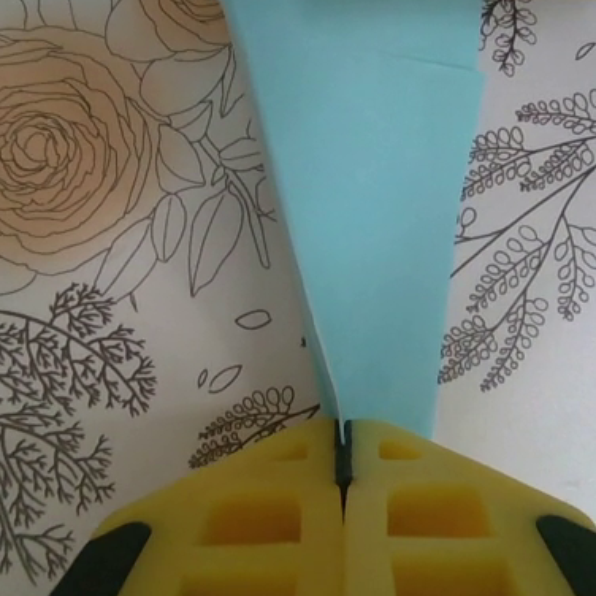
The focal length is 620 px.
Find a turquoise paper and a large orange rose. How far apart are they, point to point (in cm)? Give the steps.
Turquoise paper: pixel (360, 56), depth ≈ 10.9 cm
Large orange rose: pixel (38, 152), depth ≈ 10.3 cm
Offset in the image plane ≈ 5.7 cm
Depth offset = 10.9 − 10.3 = 0.6 cm
Distance = √(offset in the image plane² + depth offset²) = √(5.7² + 0.6²) = 5.7 cm
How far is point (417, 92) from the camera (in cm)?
10.9
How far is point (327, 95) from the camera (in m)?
0.107
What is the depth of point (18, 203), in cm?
10.1
